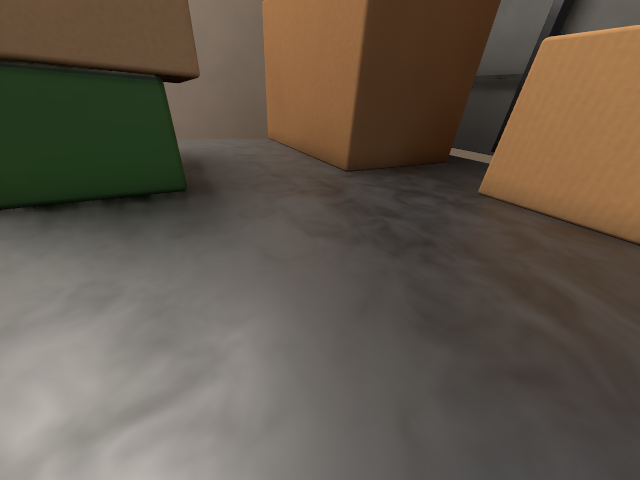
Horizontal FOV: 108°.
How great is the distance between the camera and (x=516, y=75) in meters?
0.716

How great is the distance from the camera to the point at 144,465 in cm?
9.0

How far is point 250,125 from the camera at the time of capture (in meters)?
1.523

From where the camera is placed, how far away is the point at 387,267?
21.1 cm

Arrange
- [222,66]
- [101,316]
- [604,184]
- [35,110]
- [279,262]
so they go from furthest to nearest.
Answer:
[222,66] → [604,184] → [35,110] → [279,262] → [101,316]

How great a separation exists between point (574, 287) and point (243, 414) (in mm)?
279

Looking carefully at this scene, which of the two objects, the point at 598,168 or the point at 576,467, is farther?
the point at 598,168

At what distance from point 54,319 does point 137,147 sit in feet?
0.740

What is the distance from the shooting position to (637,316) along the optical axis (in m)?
0.178

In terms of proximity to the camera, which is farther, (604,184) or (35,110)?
(604,184)

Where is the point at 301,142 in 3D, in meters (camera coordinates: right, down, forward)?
(-0.050, -0.266, 0.632)

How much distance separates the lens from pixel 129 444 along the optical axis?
9.5 cm

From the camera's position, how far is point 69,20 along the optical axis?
8.35 inches

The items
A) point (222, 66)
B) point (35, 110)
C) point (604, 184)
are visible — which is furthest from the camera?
point (222, 66)

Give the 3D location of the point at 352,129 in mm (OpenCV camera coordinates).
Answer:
(64, -216, 453)

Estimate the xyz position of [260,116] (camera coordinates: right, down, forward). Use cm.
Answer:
(-39.3, -81.5, 152.9)

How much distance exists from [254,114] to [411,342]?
5.545 feet

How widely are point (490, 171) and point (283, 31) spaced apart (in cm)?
59.6

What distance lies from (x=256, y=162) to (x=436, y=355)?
19.69 inches

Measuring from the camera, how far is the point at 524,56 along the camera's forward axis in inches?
27.94

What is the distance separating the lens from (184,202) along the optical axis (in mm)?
306

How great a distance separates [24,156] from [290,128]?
536 millimetres

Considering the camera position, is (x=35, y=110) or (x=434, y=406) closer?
(x=434, y=406)
